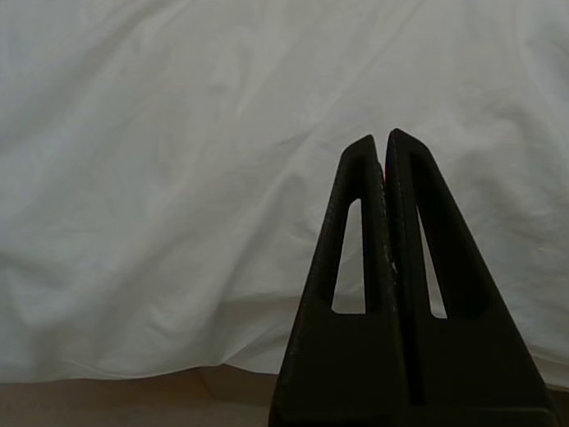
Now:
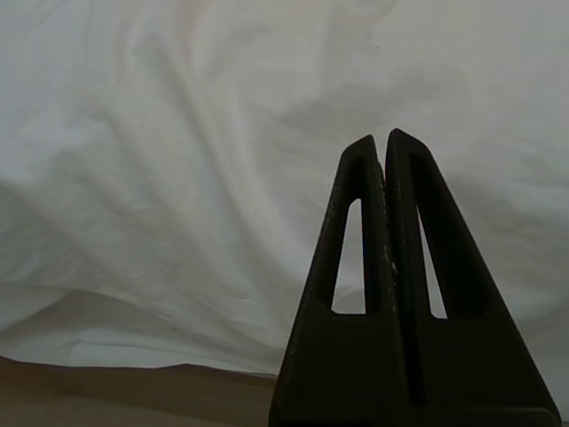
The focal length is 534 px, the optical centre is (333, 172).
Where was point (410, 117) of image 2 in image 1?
out of view
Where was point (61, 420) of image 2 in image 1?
out of view
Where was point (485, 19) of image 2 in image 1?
out of view
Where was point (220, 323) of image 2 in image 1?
out of view
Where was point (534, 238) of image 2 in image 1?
out of view
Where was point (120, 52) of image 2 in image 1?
[516, 45]
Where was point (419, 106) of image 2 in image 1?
out of view
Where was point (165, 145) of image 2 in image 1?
out of view
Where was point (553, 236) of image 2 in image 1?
out of view
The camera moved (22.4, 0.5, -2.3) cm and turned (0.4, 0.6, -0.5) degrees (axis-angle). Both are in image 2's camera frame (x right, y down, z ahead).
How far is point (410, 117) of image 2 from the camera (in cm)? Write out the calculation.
Same point in image 1: out of view, so can't triangulate
Estimated depth ≈ 27.7 cm
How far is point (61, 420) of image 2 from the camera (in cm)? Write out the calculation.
Same point in image 1: out of view, so can't triangulate
Estimated depth ≈ 76.7 cm
